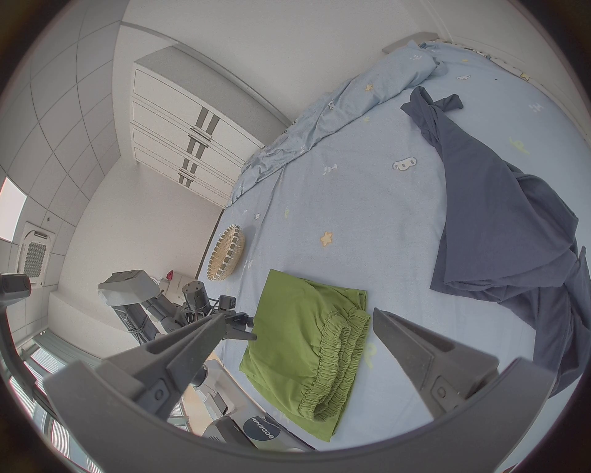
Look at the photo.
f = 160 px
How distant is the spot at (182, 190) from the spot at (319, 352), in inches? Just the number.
154.7
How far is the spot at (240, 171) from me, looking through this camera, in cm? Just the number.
167.0
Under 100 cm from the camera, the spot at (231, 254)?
yep
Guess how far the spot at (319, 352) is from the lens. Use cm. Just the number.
21.1
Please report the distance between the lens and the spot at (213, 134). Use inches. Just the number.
48.5
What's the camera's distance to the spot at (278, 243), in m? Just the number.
0.496
